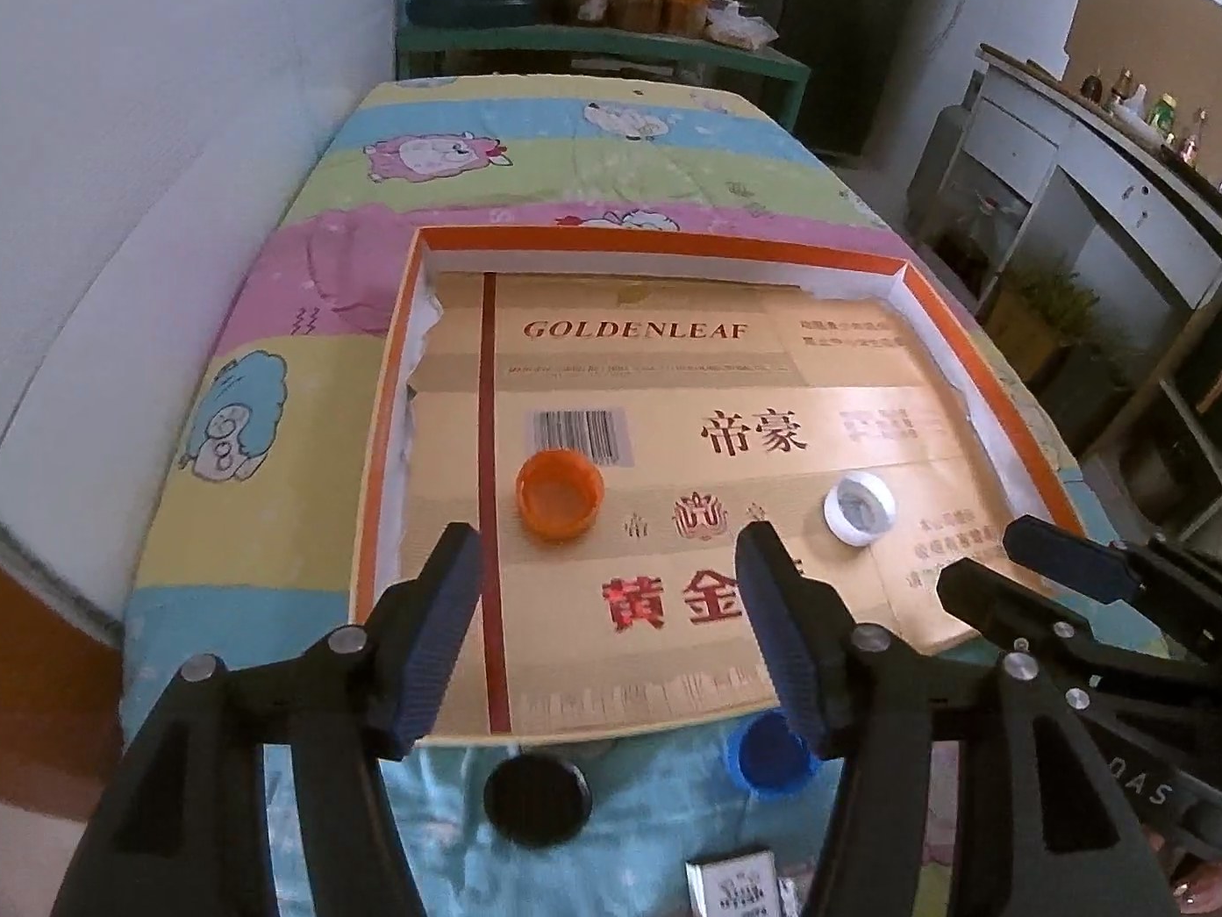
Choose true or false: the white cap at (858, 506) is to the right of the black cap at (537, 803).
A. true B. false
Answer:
A. true
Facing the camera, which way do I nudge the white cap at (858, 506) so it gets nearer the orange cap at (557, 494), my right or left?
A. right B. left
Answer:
A. right
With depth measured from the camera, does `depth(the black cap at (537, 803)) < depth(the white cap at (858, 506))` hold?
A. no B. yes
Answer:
B. yes
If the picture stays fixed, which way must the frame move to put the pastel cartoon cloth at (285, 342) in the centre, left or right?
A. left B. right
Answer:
A. left
